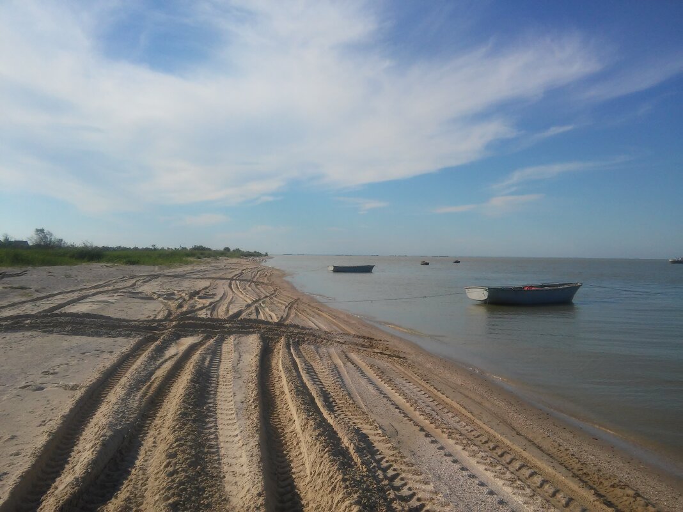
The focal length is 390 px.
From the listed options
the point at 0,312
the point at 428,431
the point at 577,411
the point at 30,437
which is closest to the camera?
the point at 30,437

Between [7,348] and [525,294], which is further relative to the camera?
[525,294]

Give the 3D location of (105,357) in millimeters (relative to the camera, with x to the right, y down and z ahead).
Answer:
(-4200, 1807, 6902)

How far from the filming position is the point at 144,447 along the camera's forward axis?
12.9 ft

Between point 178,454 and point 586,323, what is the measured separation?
58.5ft

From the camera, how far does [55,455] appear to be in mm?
3676

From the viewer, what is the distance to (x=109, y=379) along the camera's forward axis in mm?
5781

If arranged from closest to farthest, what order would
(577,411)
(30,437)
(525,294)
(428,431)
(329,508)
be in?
(329,508)
(30,437)
(428,431)
(577,411)
(525,294)

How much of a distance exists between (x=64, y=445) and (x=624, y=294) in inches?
1404

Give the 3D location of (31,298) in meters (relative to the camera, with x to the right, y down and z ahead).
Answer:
(-10.15, 1.40, 12.70)

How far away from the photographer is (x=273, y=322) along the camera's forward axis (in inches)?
487

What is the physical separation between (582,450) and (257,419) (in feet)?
14.3

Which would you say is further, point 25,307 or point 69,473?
point 25,307

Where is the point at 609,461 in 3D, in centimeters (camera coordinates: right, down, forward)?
(348, 267, 503)

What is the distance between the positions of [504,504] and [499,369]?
6.48 meters

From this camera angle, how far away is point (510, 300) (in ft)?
71.5

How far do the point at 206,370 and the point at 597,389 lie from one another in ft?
25.8

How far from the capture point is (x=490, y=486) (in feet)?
12.9

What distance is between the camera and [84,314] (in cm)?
1048

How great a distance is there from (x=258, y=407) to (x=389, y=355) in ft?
16.8

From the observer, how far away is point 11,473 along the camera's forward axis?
129 inches

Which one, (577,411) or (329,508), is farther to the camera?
(577,411)

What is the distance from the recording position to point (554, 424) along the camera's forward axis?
6215mm
